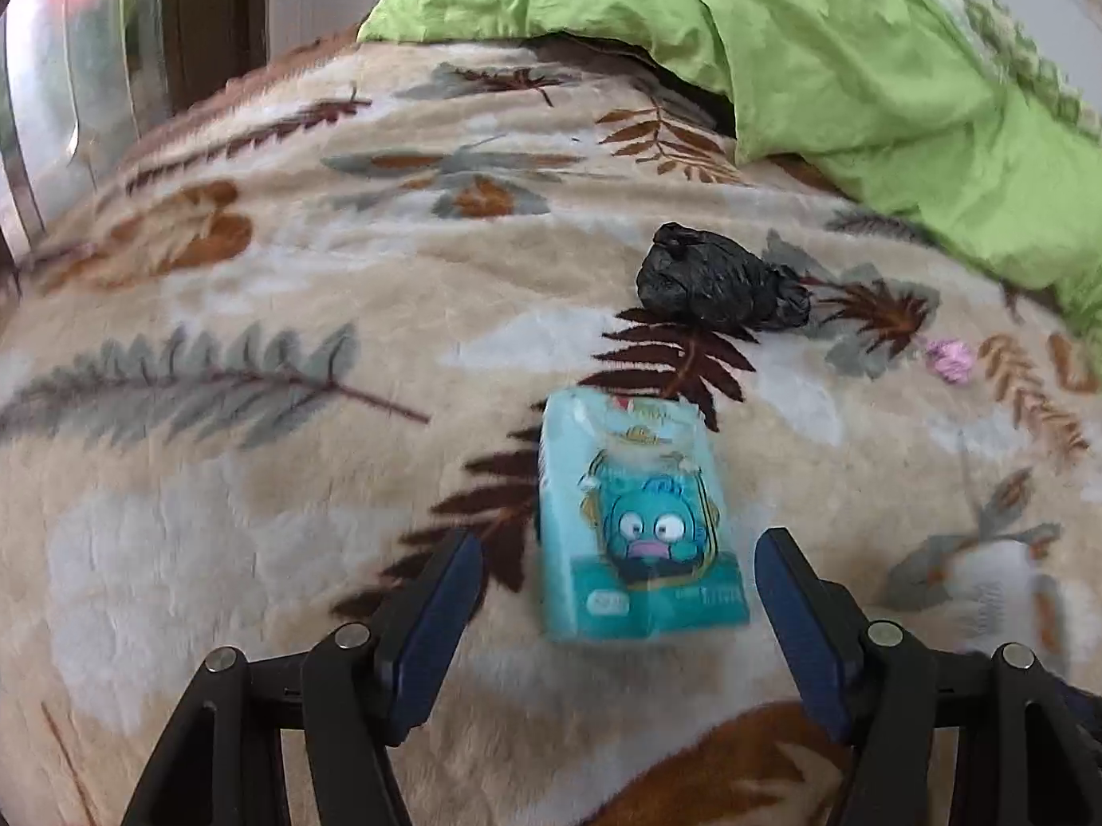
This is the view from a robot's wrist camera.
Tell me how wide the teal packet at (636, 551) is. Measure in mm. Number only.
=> 51
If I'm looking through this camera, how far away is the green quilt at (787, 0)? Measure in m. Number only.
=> 0.278
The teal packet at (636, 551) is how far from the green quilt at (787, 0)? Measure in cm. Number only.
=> 42.1
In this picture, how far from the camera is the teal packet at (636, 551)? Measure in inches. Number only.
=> 4.8
